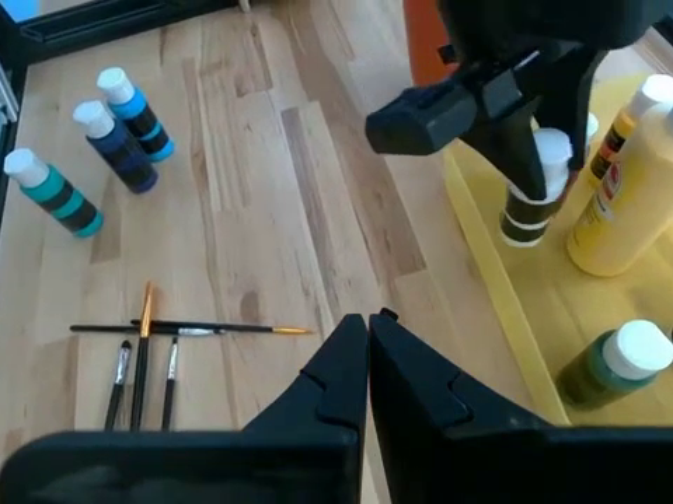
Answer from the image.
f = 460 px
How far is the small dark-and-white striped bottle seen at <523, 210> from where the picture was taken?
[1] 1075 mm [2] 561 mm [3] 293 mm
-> [3] 293 mm
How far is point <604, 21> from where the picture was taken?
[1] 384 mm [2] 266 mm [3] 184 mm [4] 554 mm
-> [3] 184 mm
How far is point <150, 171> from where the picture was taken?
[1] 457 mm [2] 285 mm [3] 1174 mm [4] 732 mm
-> [1] 457 mm
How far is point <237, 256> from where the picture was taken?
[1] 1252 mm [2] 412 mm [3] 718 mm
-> [2] 412 mm
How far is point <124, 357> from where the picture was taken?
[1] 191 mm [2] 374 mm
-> [2] 374 mm
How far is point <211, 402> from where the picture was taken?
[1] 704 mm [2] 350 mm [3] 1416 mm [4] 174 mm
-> [2] 350 mm
